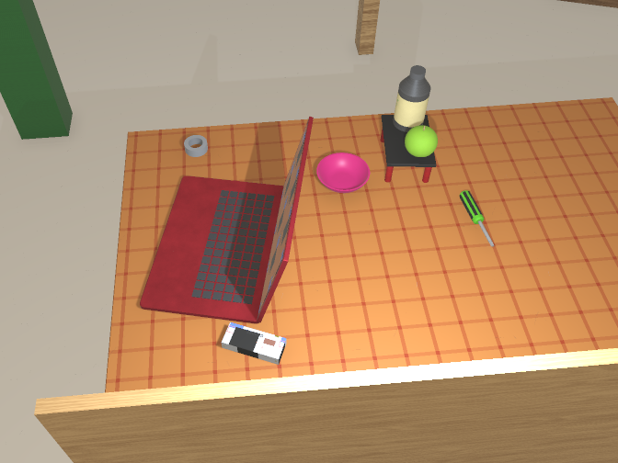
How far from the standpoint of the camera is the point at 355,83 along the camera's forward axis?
2827 mm

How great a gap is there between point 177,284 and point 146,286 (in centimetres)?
5.6

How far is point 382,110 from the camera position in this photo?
8.903 feet

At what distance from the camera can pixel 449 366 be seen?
77.8 cm

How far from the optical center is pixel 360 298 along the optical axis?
1148 millimetres

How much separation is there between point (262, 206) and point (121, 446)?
0.574m

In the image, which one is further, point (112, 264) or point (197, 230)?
point (112, 264)

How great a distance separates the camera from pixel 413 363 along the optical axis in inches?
42.13

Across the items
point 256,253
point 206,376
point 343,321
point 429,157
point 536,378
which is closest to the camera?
point 536,378

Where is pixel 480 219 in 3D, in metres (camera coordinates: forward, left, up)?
(1.247, -0.336, 0.024)

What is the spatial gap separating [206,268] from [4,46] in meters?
1.572

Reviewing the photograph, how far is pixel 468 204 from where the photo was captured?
1270 mm

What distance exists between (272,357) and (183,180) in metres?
0.458

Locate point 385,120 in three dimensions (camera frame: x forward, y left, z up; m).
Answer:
(1.355, -0.165, 0.238)

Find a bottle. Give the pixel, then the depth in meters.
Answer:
[412, 100], 1.267 meters

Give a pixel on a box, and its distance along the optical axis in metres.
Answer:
(254, 343), 1.060 metres

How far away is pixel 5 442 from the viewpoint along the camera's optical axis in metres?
1.774

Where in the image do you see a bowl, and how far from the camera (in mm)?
[343,172], 1339 mm

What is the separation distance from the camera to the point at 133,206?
127.1 centimetres
